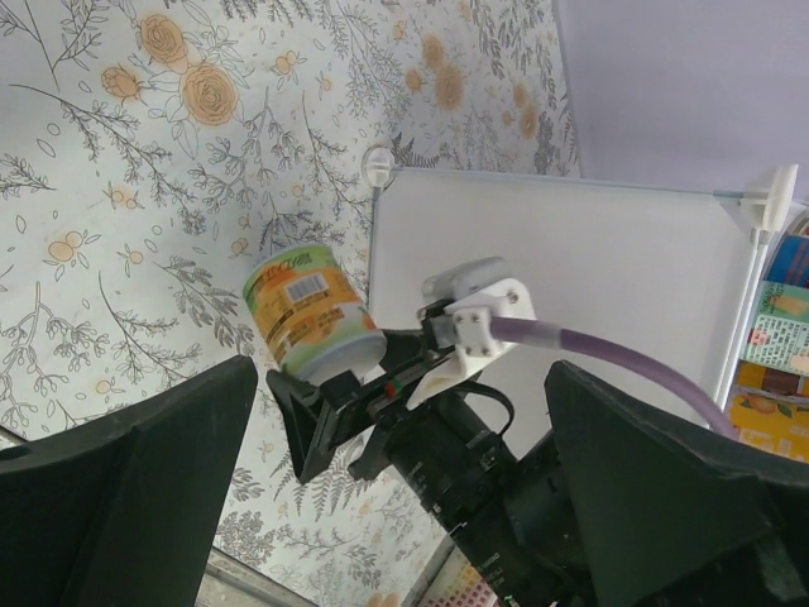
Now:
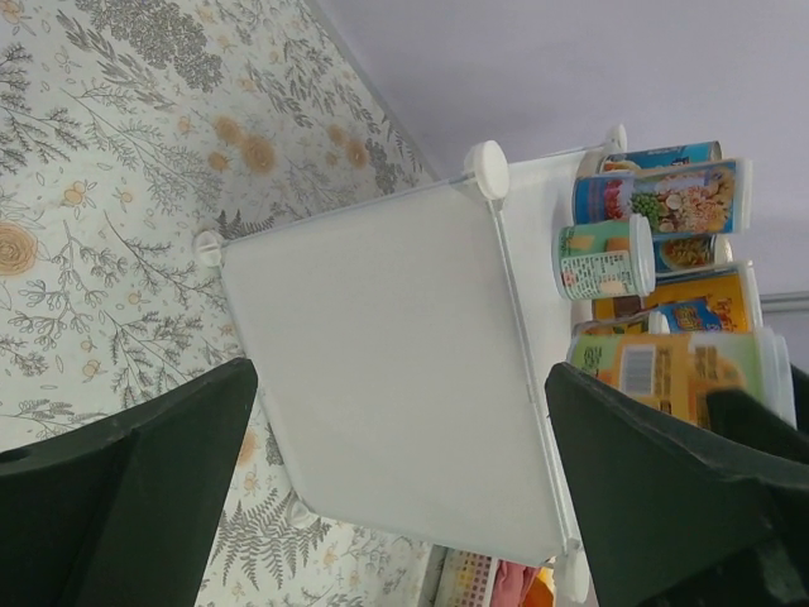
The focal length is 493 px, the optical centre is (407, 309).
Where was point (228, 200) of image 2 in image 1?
[408, 124]
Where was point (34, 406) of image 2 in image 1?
[182, 265]
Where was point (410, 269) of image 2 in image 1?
[615, 269]
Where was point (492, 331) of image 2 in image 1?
[686, 367]
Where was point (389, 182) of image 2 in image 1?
[545, 164]
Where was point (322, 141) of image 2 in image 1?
[506, 97]
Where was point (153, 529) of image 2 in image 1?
on the gripper
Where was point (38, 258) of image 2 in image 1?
[233, 116]
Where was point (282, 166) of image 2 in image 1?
[464, 108]
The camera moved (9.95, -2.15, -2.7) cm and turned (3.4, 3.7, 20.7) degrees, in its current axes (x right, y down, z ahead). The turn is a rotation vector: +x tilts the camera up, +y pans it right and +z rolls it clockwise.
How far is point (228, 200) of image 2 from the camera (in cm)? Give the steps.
In image 1: (408, 124)
Lens distortion: small
Corrected for the turn = (408, 124) rotated by (-3.4, -3.7, -20.7) degrees = (318, 172)
Disparity in x = 318 − 228 = 90 px
Pixels from centre = 318 − 407 = -89 px
Depth = (focal length × move right − pixels from centre × move ahead) ÷ disparity = (493 × 9.95 − (-89) × (-2.7)) ÷ 90 = (4905.35 − 240.3) ÷ 90 = 4665.05 ÷ 90 = 51.8 cm
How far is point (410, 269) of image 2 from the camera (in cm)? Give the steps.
In image 1: (615, 269)
Lens distortion: small
Corrected for the turn = (615, 269) rotated by (-3.4, -3.7, -20.7) degrees = (556, 235)
Disparity in x = 556 − 410 = 146 px
Pixels from centre = 556 − 407 = 149 px
Depth = (focal length × move right − pixels from centre × move ahead) ÷ disparity = (493 × 9.95 − 149 × (-2.7)) ÷ 146 = (4905.35 − (-402.3)) ÷ 146 = 5307.65 ÷ 146 = 36.4 cm
